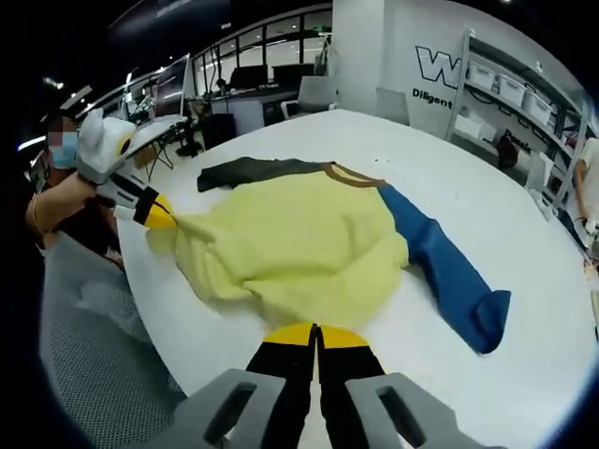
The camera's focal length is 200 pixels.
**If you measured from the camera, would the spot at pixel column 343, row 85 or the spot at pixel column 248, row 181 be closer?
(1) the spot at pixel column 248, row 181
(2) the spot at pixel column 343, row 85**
1

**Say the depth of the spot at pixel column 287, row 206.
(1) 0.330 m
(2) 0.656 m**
1

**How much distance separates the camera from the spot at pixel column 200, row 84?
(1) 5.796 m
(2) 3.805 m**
2

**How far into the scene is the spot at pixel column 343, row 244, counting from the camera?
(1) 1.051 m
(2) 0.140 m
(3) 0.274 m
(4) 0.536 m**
3

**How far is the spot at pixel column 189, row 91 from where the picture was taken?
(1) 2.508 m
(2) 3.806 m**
2

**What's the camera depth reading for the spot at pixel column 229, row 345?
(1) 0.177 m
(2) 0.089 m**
1

